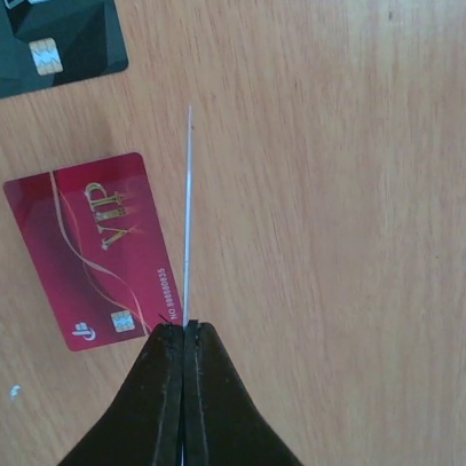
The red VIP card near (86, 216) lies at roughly 6.9 inches from the camera.
